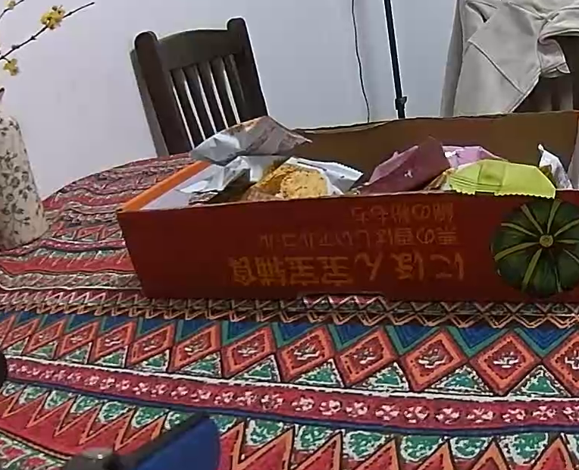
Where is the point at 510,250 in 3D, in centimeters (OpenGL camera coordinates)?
(12.0, -0.8, -29.2)

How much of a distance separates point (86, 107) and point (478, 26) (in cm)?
86.0

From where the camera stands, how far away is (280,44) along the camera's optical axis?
1542 mm

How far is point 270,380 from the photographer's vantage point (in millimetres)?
289

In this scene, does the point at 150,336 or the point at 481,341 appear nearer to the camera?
the point at 481,341

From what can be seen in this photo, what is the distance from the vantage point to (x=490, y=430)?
0.706ft

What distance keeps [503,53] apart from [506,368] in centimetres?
109.6

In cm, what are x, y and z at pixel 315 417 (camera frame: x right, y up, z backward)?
(1.1, -8.4, -25.4)

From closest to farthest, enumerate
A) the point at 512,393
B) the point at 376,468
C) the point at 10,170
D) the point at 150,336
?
the point at 376,468, the point at 512,393, the point at 150,336, the point at 10,170

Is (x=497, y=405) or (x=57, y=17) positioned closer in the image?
(x=497, y=405)

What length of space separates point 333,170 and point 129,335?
192 mm

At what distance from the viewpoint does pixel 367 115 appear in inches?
78.04

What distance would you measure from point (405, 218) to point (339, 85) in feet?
5.29

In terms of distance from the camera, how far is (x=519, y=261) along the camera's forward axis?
0.959 feet

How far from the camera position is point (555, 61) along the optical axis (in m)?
1.13

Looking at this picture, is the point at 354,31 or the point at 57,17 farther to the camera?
the point at 354,31

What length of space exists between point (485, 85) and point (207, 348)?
1.06 meters

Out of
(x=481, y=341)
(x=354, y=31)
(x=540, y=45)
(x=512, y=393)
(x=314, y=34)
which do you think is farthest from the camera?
(x=354, y=31)

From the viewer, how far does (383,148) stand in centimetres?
53.4

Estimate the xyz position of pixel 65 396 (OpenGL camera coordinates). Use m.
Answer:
(-0.140, -0.093, -0.316)

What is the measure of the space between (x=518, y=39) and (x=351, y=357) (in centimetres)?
110.6

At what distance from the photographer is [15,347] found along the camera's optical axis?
15.64 inches

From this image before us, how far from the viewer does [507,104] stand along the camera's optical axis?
1183 mm
